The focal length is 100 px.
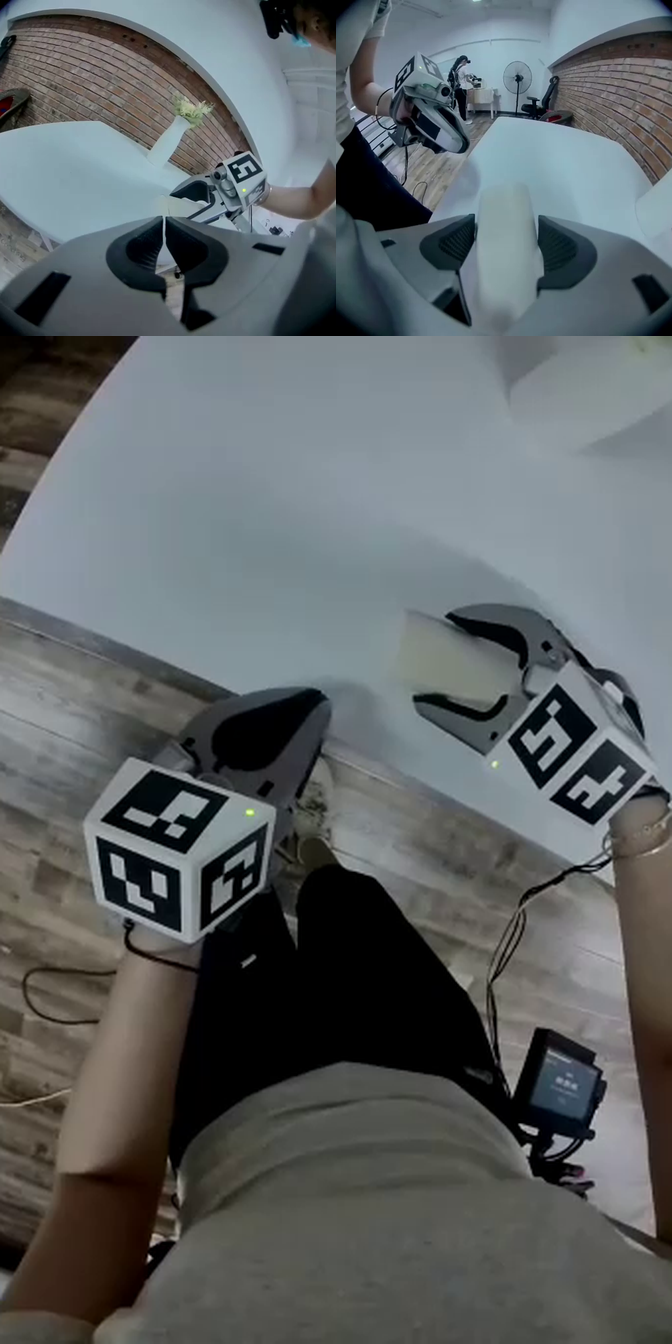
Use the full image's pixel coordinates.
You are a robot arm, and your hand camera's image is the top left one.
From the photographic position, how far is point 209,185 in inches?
8.50

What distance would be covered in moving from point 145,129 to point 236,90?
816 millimetres

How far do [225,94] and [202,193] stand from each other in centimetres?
80.5

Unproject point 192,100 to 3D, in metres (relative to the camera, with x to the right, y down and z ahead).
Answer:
(0.200, -0.535, 0.692)

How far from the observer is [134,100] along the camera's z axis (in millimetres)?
594

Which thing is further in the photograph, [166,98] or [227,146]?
[227,146]

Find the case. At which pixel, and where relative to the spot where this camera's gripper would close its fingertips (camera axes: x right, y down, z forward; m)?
(177, 206), offset (0.018, 0.033, 0.100)

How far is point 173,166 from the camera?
0.701 meters

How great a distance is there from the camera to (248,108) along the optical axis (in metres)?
0.688

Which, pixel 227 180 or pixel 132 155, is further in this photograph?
pixel 132 155

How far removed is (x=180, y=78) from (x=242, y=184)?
0.834 m

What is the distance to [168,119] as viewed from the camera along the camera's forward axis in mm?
714

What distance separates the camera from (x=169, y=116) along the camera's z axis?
706 millimetres

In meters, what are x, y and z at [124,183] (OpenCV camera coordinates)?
(-0.090, 0.033, 0.196)

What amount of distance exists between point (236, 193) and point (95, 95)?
906 mm

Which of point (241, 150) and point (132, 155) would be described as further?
point (241, 150)

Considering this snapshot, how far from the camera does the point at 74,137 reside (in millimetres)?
194

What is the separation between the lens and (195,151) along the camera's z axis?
89.9cm
